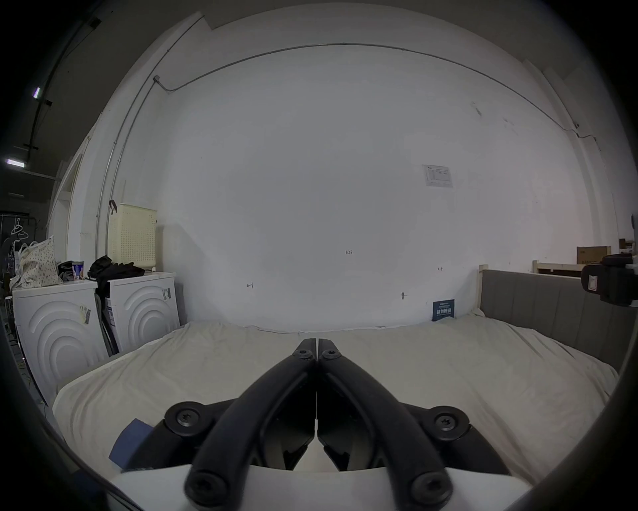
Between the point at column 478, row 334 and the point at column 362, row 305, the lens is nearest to the point at column 478, row 334.
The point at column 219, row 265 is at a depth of 4.0 ft.
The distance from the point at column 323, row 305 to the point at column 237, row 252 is 2.2 ft.
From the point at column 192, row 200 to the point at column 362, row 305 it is 4.8 ft.
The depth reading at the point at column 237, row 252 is 3.9 ft.
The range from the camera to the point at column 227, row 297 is 4.0 ft.
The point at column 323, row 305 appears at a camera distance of 3.8 ft.
